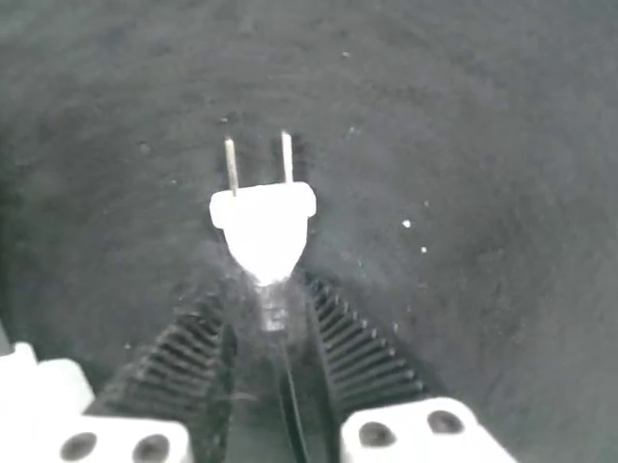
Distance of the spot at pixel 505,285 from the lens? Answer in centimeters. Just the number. 12.2
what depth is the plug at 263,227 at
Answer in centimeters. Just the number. 10.2
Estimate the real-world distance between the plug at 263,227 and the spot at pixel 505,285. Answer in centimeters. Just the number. 7.1
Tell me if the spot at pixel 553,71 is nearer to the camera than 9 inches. Yes.
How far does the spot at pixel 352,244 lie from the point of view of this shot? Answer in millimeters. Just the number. 113
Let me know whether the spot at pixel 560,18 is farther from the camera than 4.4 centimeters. Yes.
